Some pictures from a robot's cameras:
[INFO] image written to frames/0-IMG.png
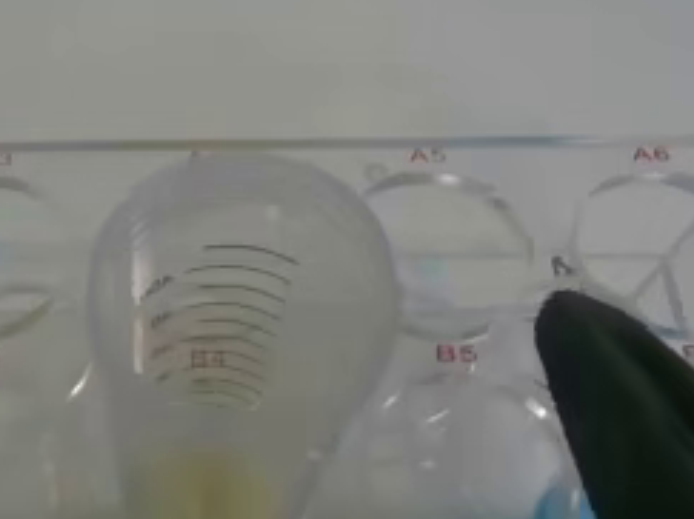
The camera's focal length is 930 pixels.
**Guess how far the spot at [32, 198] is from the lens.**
217 mm

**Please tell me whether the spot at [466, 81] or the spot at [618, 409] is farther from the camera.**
The spot at [466, 81]

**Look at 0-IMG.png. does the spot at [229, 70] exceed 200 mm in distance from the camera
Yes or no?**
Yes

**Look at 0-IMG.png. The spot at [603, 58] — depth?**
282 mm

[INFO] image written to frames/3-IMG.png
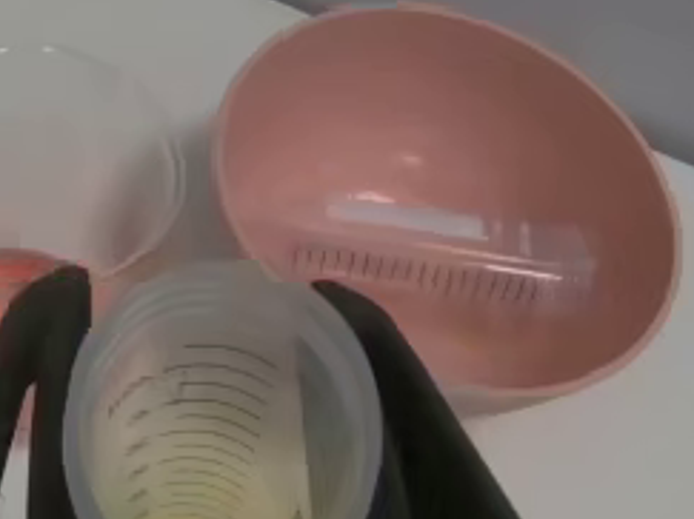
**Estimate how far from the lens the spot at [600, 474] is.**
358 mm

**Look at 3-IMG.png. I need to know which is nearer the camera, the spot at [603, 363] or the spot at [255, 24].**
The spot at [603, 363]

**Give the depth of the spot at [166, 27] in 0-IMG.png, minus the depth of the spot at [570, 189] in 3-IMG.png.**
-91 mm

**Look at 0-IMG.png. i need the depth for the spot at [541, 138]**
264 mm

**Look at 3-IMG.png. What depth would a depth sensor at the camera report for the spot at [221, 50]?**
413 mm

